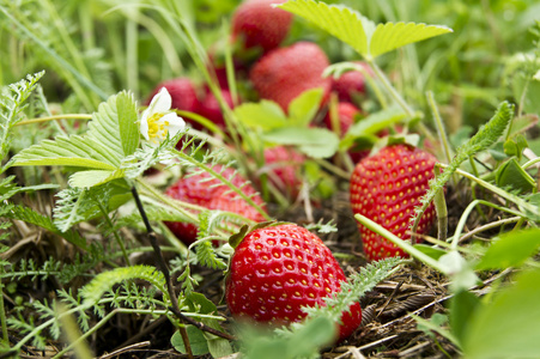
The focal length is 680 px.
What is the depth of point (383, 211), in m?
0.220
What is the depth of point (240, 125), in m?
0.273
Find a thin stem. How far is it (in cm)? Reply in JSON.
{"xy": [224, 181], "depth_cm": 21.2}
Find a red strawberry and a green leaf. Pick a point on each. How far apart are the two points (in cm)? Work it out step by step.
Red strawberry: at (284, 277), depth ≈ 18.7 cm
Green leaf: at (468, 152), depth ≈ 18.0 cm
Difference across the image ≈ 5.9 cm
Depth difference = 18.7 - 18.0 = 0.7 cm
Distance = √(difference across the image² + depth difference²) = √(5.9² + 0.7²) = 5.9 cm
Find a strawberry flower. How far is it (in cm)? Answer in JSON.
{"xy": [159, 120], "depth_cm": 20.5}
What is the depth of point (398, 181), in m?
0.222
